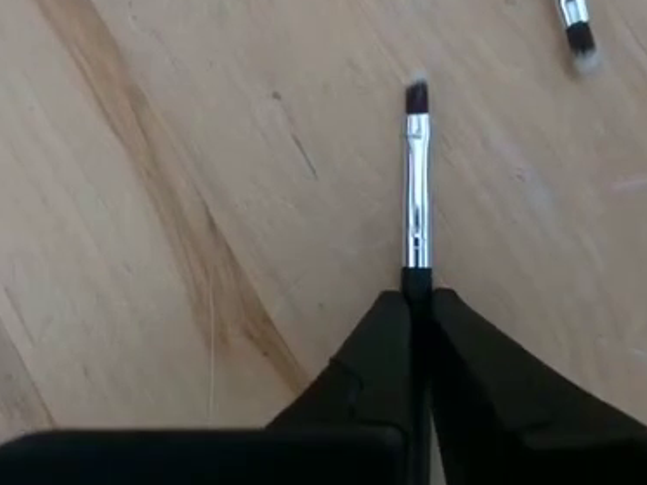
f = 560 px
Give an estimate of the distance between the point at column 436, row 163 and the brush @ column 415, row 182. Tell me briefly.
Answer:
approx 0.4 cm
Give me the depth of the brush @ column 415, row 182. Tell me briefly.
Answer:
Close to 8.7 cm.
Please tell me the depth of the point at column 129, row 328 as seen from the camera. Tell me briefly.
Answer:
Roughly 8.9 cm from the viewpoint.
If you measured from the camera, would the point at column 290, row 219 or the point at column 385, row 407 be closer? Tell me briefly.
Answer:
Going with the point at column 385, row 407.
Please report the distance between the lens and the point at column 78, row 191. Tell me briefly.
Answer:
8.8 cm, roughly.
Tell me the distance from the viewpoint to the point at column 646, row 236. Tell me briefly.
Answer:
8.7 cm or so.
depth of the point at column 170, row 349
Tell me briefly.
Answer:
8.9 cm.
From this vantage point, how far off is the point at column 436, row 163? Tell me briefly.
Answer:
The point at column 436, row 163 sits about 8.7 cm away.
